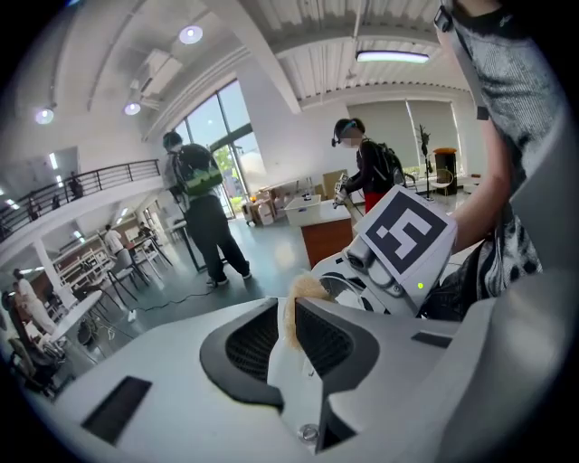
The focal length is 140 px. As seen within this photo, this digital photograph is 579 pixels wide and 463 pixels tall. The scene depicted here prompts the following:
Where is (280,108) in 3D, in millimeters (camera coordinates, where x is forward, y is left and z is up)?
(2835, 159, 3057)

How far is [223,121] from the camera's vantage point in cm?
352.2

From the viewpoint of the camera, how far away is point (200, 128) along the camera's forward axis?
12.327 feet

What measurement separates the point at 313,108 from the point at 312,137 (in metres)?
0.729

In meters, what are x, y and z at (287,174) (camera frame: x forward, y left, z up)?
(3.512, -0.001, 1.433)

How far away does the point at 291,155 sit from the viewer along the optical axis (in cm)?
328.5

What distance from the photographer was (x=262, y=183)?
4.067 meters

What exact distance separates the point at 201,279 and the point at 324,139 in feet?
12.382

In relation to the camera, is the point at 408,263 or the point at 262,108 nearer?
the point at 408,263

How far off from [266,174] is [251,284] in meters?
3.152

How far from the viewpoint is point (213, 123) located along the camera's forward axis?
3608mm

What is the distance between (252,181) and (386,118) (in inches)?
165.40

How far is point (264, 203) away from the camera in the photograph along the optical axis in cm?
312.0

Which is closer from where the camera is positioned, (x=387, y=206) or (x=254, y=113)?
(x=387, y=206)

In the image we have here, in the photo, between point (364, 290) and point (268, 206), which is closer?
point (364, 290)

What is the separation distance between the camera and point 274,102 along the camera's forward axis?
109.61 inches

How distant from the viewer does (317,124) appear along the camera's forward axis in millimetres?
2836
